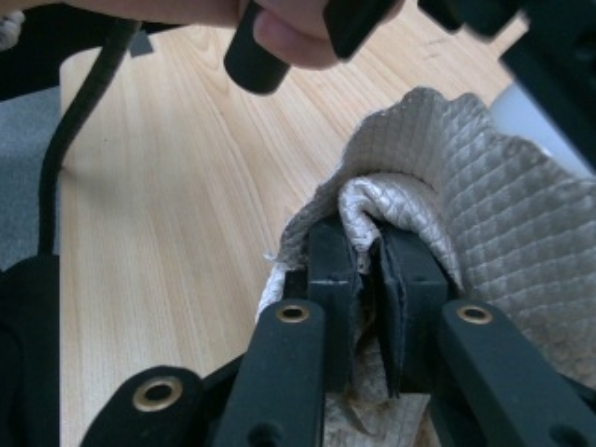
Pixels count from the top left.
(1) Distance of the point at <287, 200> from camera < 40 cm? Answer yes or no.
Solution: yes
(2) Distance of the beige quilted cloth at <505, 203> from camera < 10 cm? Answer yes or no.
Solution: yes
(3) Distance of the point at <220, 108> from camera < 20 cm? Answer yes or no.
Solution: no
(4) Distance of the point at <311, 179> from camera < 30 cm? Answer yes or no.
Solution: yes
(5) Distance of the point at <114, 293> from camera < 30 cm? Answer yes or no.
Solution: yes
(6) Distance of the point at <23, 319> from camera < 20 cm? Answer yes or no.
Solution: no
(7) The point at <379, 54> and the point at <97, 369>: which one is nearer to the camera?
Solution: the point at <97, 369>
